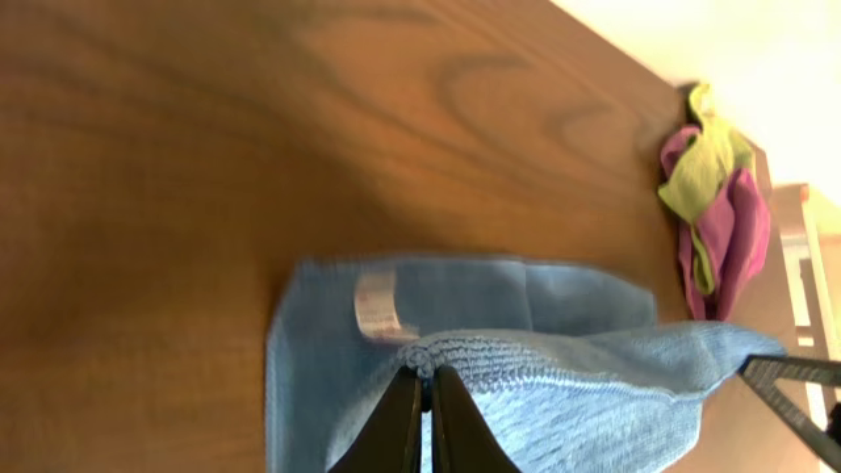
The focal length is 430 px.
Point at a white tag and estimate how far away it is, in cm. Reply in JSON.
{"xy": [377, 321], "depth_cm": 18.4}
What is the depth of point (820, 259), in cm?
93.1
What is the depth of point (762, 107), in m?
0.565
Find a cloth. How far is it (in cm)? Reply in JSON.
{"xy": [553, 322], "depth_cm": 26.3}
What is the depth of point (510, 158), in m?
0.265
